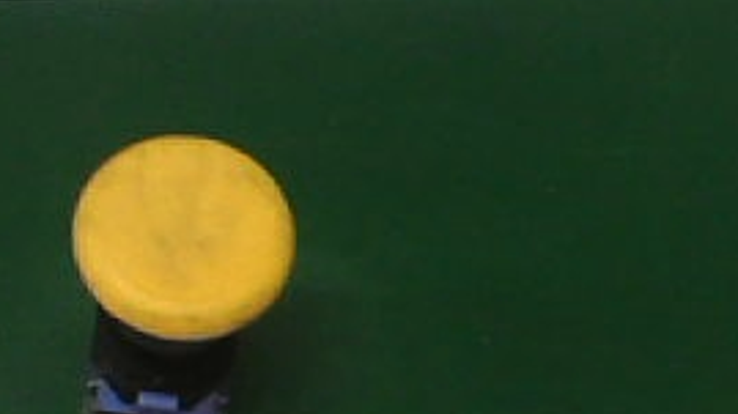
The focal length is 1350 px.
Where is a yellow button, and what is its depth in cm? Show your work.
Location: (185, 239)
Endpoints: (106, 161), (260, 314)
Span in the image = √((260 - 106)² + (314 - 161)²) = 217 px
Physical span ≈ 3.8 cm
Distance from the camera = focal length · physical span / span in the image = 1350 · 3.8 / 217 = 23.6 cm
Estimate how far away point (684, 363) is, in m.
0.312
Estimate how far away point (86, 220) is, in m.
0.233
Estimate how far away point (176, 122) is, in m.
0.325
